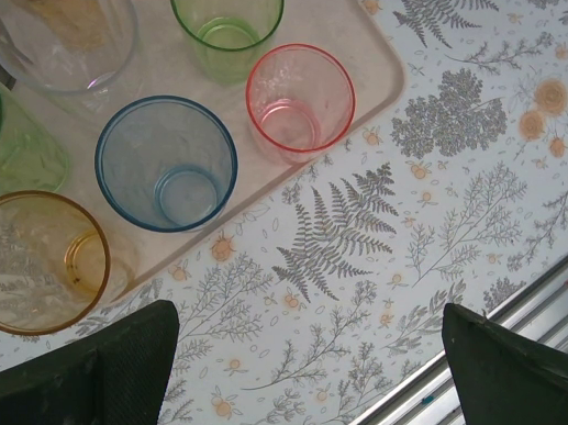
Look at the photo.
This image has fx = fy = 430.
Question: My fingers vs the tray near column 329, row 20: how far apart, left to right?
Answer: right 18mm

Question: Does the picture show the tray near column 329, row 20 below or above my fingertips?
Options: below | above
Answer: above

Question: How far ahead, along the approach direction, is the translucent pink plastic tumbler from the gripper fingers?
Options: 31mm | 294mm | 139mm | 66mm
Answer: 294mm

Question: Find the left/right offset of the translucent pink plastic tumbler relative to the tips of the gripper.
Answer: left 9mm

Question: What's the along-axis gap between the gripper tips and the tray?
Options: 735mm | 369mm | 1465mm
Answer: 369mm

